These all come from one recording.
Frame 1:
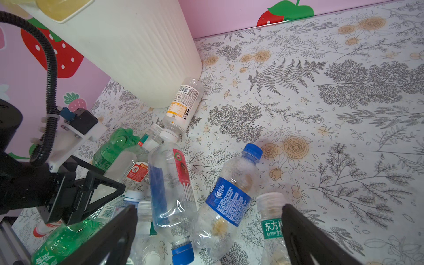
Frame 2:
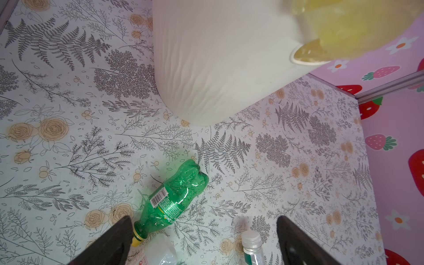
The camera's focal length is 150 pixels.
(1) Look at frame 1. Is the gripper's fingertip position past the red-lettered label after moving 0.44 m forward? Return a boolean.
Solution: True
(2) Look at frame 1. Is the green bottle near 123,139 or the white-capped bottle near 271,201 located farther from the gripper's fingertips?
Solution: green bottle
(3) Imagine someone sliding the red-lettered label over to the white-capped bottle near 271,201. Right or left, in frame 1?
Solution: right
